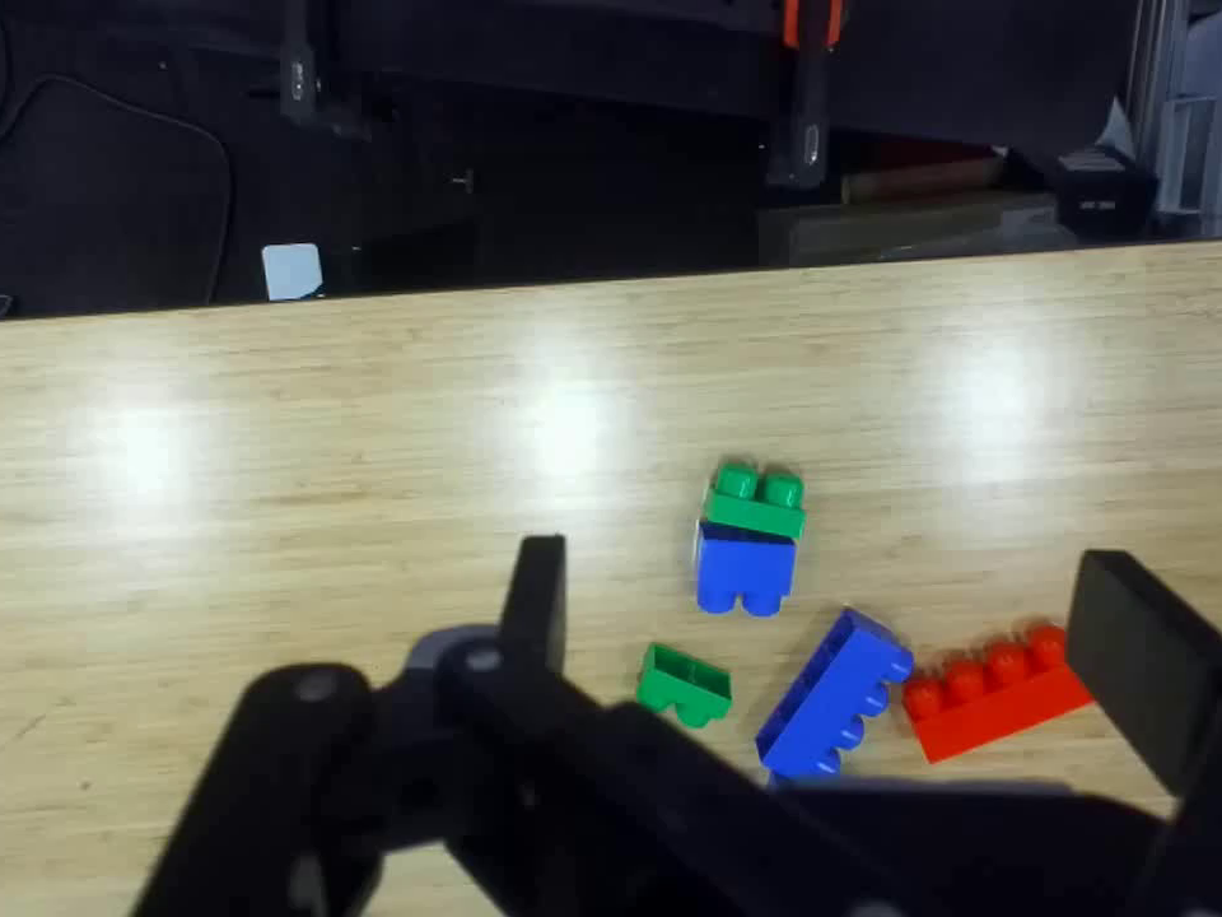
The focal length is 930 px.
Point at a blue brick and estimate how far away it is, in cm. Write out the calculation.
Pixel: (863, 660)
Edges: (781, 778), (886, 628)
Apparent size = √((886 - 781)² + (778 - 628)²) = 183 px
Physical size ≈ 13.6 cm
Depth = focal length · physical size / apparent size = 930 · 13.6 / 183 = 69.1 cm
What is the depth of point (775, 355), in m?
0.616
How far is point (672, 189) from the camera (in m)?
1.394
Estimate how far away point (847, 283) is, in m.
0.602
